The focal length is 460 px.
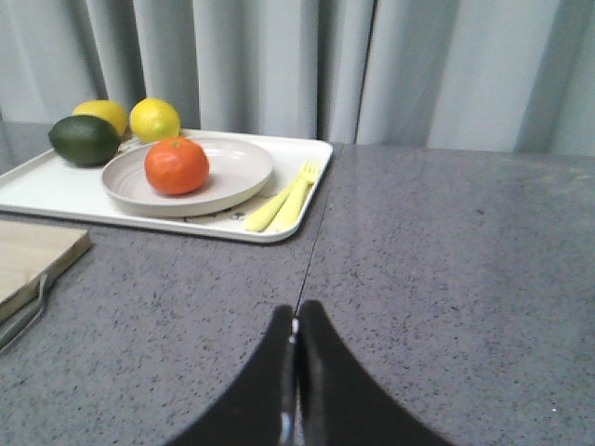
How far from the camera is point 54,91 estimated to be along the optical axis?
751 millimetres

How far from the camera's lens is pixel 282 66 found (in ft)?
2.20

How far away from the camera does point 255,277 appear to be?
406mm

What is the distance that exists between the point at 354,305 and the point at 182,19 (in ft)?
1.79

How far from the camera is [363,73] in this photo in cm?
66.5

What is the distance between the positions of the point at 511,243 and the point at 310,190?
0.22 meters

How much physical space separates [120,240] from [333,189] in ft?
0.82

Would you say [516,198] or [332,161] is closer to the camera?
[516,198]

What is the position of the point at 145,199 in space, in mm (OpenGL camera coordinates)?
(-173, 15, -532)

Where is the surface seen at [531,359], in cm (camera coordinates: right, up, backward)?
(16.6, -10.3, -32.4)

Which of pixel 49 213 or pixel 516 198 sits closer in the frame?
pixel 49 213

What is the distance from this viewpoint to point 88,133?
580mm

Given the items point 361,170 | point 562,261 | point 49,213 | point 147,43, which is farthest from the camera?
point 147,43

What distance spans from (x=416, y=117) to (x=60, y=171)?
1.665 feet

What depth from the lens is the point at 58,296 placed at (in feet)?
1.25

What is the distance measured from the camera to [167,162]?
499mm

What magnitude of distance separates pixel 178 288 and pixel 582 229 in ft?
1.34

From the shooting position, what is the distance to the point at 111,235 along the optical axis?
46.9 cm

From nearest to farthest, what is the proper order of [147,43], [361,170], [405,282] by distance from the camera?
[405,282] → [361,170] → [147,43]

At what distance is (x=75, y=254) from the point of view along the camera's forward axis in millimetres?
425

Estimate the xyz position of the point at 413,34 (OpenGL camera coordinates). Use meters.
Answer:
(0.162, 0.242, -0.630)

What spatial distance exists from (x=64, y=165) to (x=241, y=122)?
0.890ft
